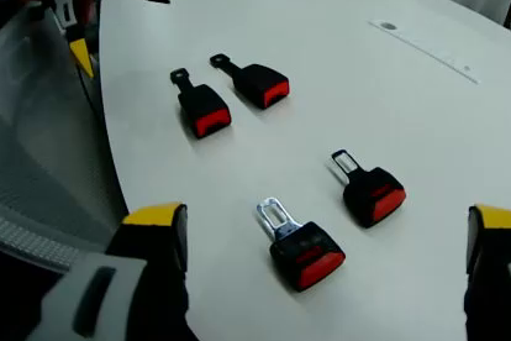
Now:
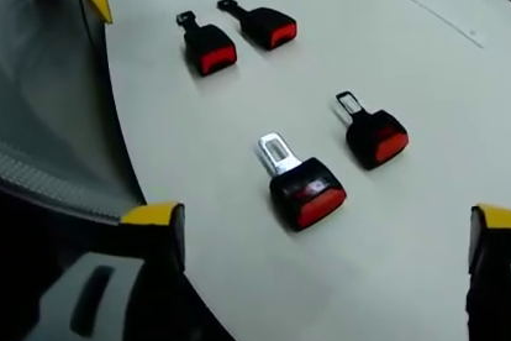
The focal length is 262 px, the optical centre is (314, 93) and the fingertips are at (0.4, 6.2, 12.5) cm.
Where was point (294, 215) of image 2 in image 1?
[295, 277]
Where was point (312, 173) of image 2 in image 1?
[311, 237]
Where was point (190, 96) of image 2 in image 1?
[188, 160]
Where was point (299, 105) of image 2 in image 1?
[296, 166]
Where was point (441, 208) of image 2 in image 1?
[437, 257]
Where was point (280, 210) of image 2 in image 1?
[282, 273]
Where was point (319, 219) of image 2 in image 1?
[319, 280]
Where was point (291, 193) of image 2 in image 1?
[291, 257]
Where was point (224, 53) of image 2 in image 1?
[218, 116]
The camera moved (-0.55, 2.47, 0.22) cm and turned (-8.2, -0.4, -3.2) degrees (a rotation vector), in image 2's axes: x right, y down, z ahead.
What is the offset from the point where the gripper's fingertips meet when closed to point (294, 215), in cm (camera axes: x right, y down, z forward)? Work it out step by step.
Match in image 1: (295, 277)
Lens distortion: too large to triangulate
Depth ≈ 18.4 cm
Right of the camera ≈ -1.5 cm
Down from the camera ≈ 9.3 cm
Offset = (right, down, depth) − fingertips = (-1.5, 9.3, 18.4) − (0.4, 6.2, 12.5) = (-1.9, 3.1, 5.9) cm
Would the fingertips close on that exact spot? no
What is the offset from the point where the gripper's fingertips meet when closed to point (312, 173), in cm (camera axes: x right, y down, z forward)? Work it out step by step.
Match in image 1: (311, 237)
Lens distortion: too large to triangulate
Depth ≈ 20.2 cm
Right of the camera = (x − centre x) × depth / focal length = (312 − 314) × 20.2 / 262 = -0.2 cm
Down from the camera = (y − centre y) × depth / focal length = (173 − 93) × 20.2 / 262 = 6.2 cm
Offset = (right, down, depth) − fingertips = (-0.2, 6.2, 20.2) − (0.4, 6.2, 12.5) = (-0.6, 0.0, 7.7) cm
Would the fingertips close on that exact spot? no
